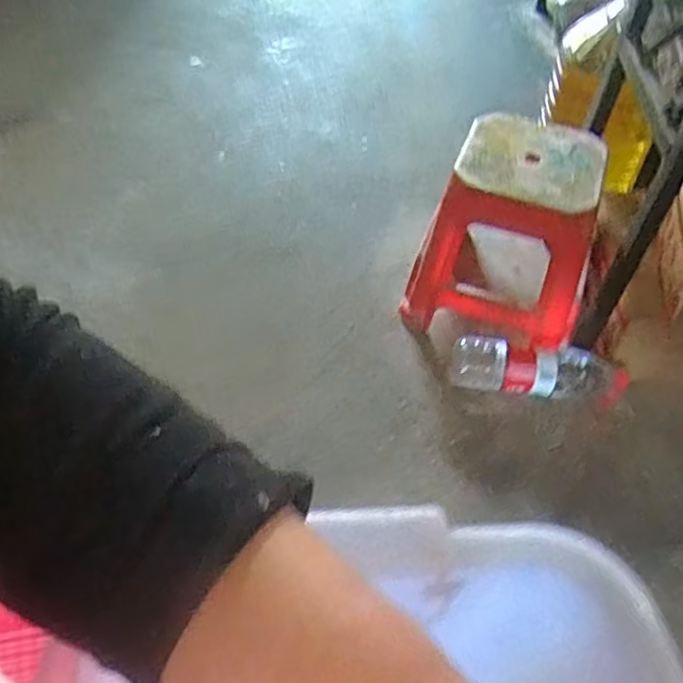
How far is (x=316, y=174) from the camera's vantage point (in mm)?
1720

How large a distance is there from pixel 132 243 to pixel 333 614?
4.947 feet

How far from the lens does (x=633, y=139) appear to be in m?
1.428

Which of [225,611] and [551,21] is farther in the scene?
[551,21]

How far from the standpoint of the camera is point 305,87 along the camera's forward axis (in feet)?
6.410

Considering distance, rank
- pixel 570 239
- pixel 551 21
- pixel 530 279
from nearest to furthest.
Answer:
pixel 570 239
pixel 530 279
pixel 551 21

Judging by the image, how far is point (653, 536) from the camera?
1157 mm

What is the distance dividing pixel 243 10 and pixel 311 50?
23.4 cm

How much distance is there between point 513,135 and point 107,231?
1007 mm

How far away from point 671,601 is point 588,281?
0.542m

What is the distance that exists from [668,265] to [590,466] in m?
0.372

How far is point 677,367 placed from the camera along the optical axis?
49.08 inches

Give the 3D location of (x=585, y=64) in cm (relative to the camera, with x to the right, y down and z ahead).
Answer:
(50.8, -57.7, 143.2)

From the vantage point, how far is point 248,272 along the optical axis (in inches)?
58.30

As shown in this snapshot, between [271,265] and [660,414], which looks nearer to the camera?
[660,414]

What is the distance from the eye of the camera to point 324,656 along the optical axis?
7.59 inches

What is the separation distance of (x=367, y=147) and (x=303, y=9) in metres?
0.863

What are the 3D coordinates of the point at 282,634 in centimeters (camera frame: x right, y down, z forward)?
(-1.7, 8.4, 19.6)

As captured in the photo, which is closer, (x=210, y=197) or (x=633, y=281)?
(x=633, y=281)

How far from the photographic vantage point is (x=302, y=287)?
4.795 ft

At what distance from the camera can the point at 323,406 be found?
1.273 meters

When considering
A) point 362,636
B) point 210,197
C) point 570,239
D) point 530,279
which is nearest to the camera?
point 362,636

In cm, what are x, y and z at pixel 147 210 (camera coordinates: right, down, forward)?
(-45.9, -31.0, 163.1)
